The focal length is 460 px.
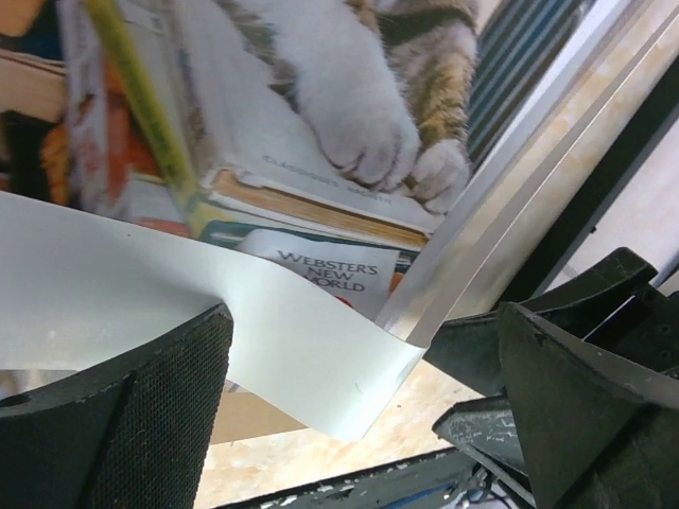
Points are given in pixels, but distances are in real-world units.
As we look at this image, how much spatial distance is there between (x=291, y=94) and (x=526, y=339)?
0.09 m

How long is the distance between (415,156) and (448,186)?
27 mm

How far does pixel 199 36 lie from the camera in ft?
0.32

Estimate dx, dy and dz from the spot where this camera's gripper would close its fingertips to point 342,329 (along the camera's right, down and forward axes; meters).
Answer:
(-0.007, 0.009, 0.027)

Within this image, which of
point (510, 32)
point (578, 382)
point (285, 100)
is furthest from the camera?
point (510, 32)

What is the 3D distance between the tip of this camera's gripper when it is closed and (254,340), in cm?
4.2

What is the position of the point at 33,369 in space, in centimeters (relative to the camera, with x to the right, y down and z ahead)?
(-8.1, 3.1, 12.5)

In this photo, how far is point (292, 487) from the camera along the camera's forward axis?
10.90 inches

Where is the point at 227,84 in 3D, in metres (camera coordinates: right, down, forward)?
(-0.026, -0.040, 0.108)

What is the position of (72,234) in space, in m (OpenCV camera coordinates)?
(-0.062, -0.005, 0.110)

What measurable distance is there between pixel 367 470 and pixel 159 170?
294 millimetres

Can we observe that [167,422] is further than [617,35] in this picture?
No

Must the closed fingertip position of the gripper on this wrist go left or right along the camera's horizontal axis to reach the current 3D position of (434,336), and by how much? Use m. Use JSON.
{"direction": "right", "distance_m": 0.036}

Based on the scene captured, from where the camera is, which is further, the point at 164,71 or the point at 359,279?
the point at 359,279

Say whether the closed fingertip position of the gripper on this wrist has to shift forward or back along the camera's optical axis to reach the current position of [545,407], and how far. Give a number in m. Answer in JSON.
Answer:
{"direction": "back", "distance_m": 0.043}

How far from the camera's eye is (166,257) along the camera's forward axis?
12.7cm

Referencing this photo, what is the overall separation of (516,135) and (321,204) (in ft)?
0.30

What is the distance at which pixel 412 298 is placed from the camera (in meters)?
0.21

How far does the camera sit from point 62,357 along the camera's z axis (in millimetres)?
128

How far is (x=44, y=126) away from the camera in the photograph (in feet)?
0.31

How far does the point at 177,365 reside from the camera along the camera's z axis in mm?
107

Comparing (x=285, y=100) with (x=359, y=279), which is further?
(x=359, y=279)

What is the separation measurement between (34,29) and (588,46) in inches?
7.08

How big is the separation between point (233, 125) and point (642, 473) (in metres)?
0.11

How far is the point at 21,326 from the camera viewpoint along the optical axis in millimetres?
117

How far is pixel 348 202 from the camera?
153 millimetres

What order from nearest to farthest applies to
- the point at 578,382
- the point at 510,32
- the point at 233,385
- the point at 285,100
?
the point at 578,382 < the point at 285,100 < the point at 510,32 < the point at 233,385
